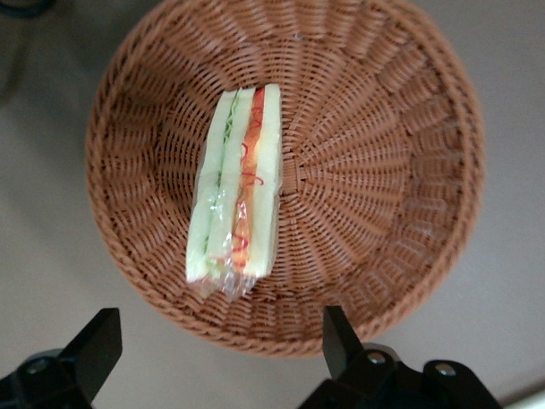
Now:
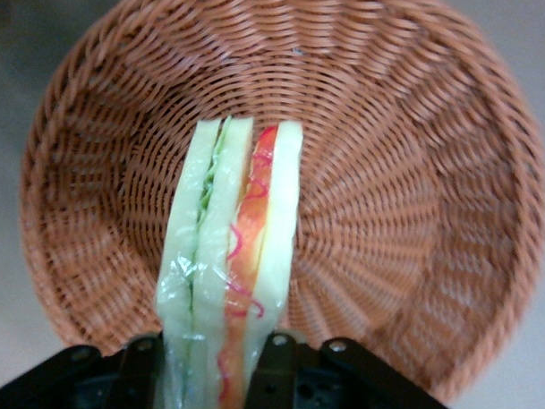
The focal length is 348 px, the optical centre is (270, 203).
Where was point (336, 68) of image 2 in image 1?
[328, 50]
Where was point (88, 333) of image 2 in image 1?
[133, 255]
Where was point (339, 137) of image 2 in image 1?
[330, 104]
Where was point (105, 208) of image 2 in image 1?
[145, 160]
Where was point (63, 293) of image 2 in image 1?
[115, 222]
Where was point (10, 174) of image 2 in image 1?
[68, 134]
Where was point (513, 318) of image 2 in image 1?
[460, 238]
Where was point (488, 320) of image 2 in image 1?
[441, 243]
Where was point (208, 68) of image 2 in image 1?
[228, 49]
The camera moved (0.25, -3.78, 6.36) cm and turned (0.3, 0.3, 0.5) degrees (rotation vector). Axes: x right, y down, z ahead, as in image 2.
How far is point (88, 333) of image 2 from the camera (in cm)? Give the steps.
Match in image 1: (133, 255)
Lens distortion: small
With the camera's turn undone = (133, 255) rotated by (-0.3, -0.3, -0.5) degrees = (131, 258)
Parallax in y = 258 - 333 = -75 px
Pixels from centre = 258 - 203 = 55 px
Depth = (focal length × move down - pixels from centre × move ahead) / parallax = (348 × (-3.78) - 55 × 6.36) / (-75) = (-1315.44 - 349.8) / (-75) = -1665.24 / (-75) = 22.2 cm
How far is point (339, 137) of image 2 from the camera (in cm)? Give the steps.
Match in image 1: (330, 104)
Lens distortion: small
With the camera's turn undone = (330, 104) rotated by (-0.3, -0.3, -0.5) degrees = (327, 106)
Parallax in y = 106 - 137 = -31 px
Pixels from centre = 106 - 203 = -97 px
Depth = (focal length × move down - pixels from centre × move ahead) / parallax = (348 × (-3.78) - (-97) × 6.36) / (-31) = (-1315.44 - (-616.92)) / (-31) = -698.52 / (-31) = 22.5 cm
